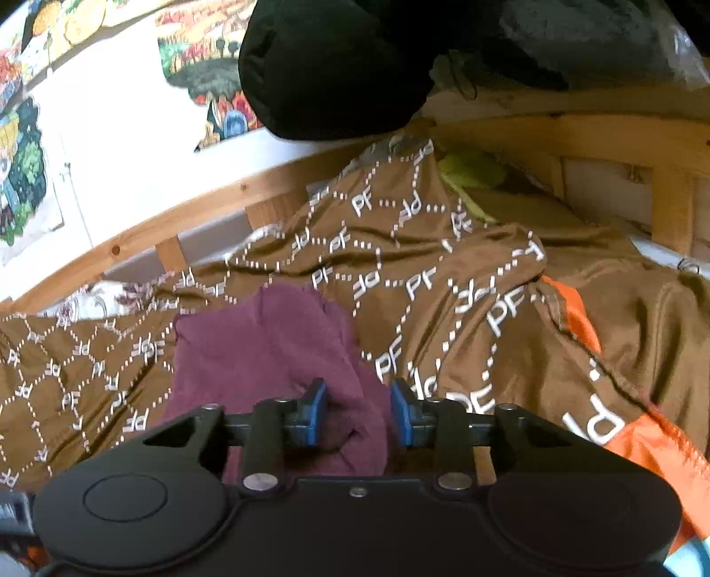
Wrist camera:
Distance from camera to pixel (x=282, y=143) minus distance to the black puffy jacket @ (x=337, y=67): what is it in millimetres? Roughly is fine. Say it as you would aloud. Three hundred ten millimetres.
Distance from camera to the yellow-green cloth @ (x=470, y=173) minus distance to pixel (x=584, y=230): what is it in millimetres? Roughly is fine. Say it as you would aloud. One hundred twenty-six millimetres.
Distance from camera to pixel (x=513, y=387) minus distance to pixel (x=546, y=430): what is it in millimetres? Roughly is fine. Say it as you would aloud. Ninety-six millimetres.
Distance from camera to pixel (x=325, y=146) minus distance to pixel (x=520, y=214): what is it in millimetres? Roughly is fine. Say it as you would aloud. Three hundred four millimetres.
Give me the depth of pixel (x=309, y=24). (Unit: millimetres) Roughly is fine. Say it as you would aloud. Two hundred fifty-four millimetres.
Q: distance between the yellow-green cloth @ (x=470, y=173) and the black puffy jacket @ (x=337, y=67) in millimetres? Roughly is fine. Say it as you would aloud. Two hundred twelve millimetres.
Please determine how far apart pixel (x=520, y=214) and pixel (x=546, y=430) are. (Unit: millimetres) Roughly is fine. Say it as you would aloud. Two hundred ninety-six millimetres.
